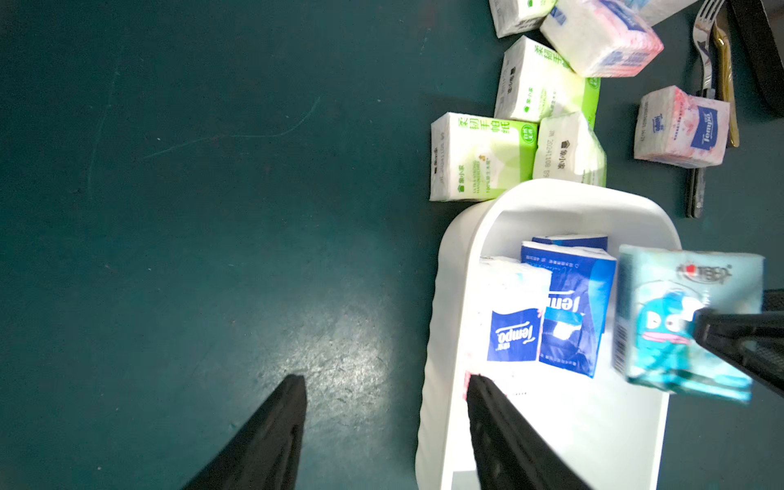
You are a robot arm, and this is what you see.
the fork at (709,90) observed depth ... 26cm
the fork at (709,90) vert. offset from the tool axis, wrist cam ... Up: 9cm
the fork at (709,90) lateral side relative to the gripper ... Right
